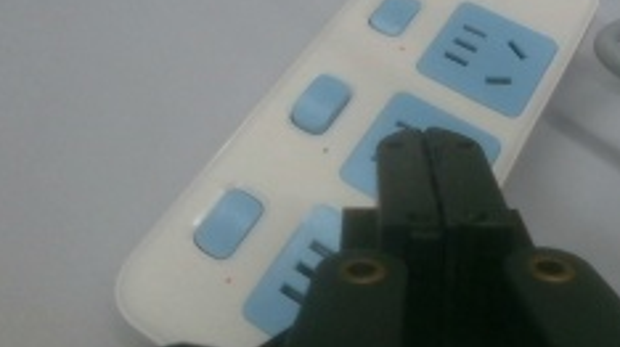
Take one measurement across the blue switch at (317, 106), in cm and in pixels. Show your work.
Physical size: about 1.8 cm
Endpoints: (301, 129), (338, 80)
Size in pixels = sqrt((338 - 301)^2 + (129 - 80)^2) = 61 px
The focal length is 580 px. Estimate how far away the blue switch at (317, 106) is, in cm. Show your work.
Depth = focal length * physical size / size in pixels = 580 * 1.8 / 61 = 17.1 cm
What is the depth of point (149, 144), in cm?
19.1
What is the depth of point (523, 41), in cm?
18.0
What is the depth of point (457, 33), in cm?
18.1
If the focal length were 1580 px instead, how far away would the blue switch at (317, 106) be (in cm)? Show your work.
Depth = focal length * physical size / size in pixels = 1580 * 1.8 / 61 = 46.6 cm
